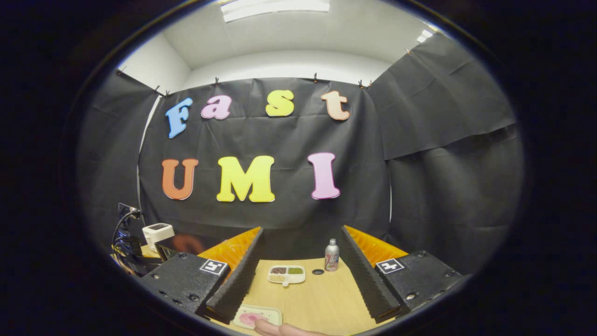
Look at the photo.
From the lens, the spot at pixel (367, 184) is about 0.863 metres away.
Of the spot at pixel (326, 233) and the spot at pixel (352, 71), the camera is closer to the spot at pixel (326, 233).
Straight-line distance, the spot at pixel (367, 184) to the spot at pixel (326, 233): 0.420 metres.
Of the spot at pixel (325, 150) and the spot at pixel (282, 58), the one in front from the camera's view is the spot at pixel (325, 150).
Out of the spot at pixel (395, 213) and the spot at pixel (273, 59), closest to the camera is the spot at pixel (395, 213).
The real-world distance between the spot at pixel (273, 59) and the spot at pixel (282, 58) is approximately 0.105 metres.
